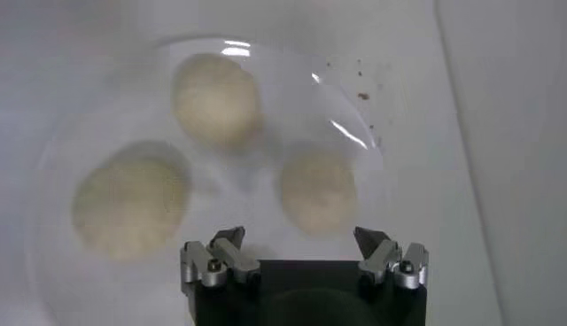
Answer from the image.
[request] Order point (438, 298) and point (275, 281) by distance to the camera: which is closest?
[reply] Point (275, 281)
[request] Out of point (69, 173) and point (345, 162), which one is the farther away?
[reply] Point (345, 162)
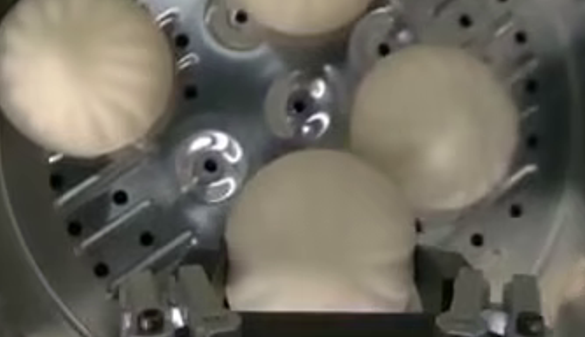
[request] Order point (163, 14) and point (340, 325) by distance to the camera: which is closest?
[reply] Point (340, 325)
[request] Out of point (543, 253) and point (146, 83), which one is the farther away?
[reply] Point (543, 253)
